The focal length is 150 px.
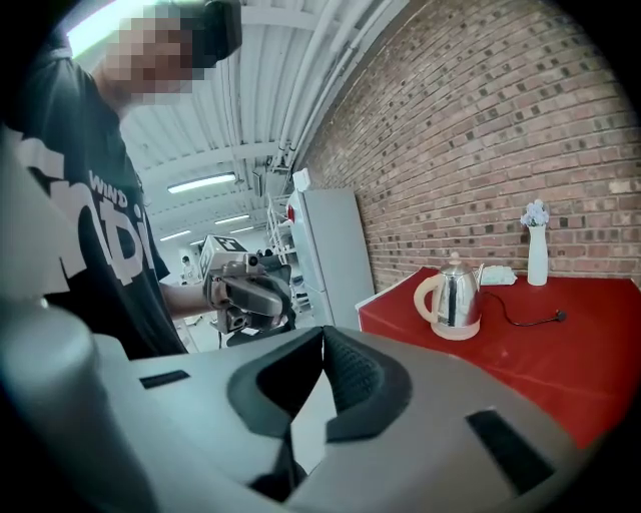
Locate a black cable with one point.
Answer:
(525, 324)

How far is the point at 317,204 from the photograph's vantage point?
120.1 centimetres

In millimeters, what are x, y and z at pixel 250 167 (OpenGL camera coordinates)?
(-1513, 1819, -2829)

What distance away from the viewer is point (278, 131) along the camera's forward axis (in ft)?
6.547

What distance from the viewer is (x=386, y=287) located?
1.341m

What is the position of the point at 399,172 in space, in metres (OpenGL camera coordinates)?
(0.545, 0.558, -0.920)

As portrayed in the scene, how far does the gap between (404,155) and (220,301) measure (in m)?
1.196

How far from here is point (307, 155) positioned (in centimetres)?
217.7

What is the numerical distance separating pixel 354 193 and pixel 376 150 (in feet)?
1.421

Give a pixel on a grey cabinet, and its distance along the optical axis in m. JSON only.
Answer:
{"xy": [330, 254], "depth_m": 1.240}

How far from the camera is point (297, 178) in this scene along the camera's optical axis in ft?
4.225

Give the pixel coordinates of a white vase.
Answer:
[537, 246]

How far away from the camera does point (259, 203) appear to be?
4.421 metres

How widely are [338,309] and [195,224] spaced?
17.452ft

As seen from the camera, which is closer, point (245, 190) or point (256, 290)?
point (256, 290)

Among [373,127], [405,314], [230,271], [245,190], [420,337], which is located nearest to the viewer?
[230,271]

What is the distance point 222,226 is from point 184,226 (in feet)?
4.389

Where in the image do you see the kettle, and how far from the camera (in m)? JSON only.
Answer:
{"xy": [454, 296], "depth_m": 0.322}

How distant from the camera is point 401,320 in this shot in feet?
1.622

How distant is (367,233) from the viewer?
4.674 feet

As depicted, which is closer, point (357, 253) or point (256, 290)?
point (256, 290)
